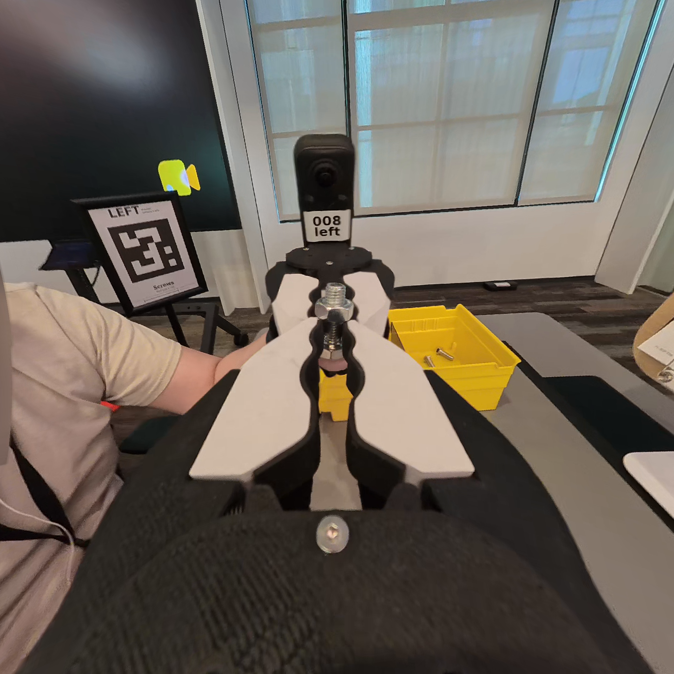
1. Estimate how far from the lens the spot at (x=389, y=288) is. (in cm)
19.4
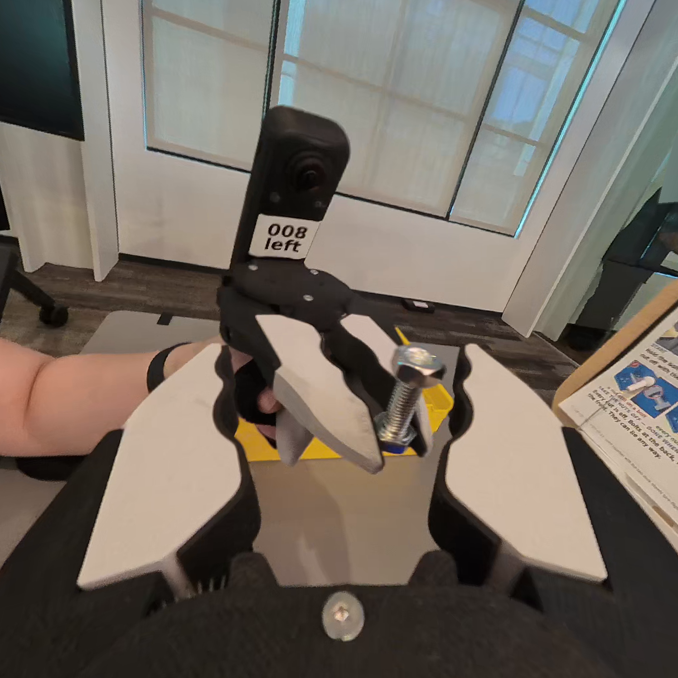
2. Estimate how far from the lens the spot at (x=401, y=598) is. (in cm)
5.0
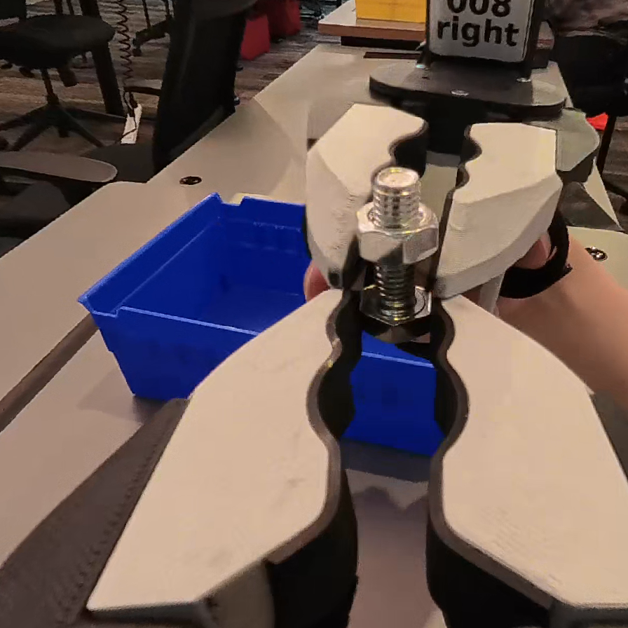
3. Estimate how far from the lens the spot at (x=566, y=479) is. (in cm)
7.3
